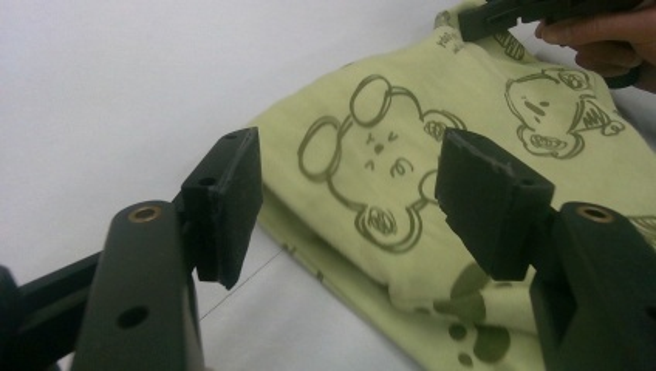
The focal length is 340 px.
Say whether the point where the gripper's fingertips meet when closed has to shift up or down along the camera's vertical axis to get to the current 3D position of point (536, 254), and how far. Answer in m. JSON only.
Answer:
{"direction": "down", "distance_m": 0.021}

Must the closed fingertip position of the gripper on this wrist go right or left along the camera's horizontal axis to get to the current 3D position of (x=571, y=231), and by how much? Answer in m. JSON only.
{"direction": "right", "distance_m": 0.045}

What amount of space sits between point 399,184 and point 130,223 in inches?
4.92

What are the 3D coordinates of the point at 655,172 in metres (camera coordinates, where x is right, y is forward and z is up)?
(0.195, 0.198, 0.008)

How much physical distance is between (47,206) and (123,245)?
0.121 m

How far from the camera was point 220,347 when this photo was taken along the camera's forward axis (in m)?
0.135

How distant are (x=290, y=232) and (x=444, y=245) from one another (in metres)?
0.074

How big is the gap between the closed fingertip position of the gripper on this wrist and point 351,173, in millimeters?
60

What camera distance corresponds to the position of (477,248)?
0.092m

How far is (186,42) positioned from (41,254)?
6.38 inches

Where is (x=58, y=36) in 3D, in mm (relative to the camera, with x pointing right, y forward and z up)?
(-171, 211, 94)

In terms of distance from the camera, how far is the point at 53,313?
0.064 meters

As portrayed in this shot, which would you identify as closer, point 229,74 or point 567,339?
point 567,339

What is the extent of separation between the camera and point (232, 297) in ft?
0.482

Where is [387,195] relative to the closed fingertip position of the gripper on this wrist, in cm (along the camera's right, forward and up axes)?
(2.5, 5.8, -1.0)

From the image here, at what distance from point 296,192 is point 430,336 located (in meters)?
0.089

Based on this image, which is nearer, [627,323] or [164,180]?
[627,323]

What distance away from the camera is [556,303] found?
2.84 inches

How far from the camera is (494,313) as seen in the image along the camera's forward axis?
5.56 inches

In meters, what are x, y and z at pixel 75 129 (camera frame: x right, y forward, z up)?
(-0.134, 0.177, 0.030)

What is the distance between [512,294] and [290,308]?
95 millimetres

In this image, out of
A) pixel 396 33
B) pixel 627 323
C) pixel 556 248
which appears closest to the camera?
pixel 627 323

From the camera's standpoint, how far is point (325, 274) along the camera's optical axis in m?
0.160

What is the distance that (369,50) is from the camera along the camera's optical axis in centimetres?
27.9

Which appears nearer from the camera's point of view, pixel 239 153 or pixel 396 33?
pixel 239 153

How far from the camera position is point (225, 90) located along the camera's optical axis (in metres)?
0.216

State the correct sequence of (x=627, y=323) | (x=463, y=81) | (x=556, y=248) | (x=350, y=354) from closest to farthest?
1. (x=627, y=323)
2. (x=556, y=248)
3. (x=350, y=354)
4. (x=463, y=81)
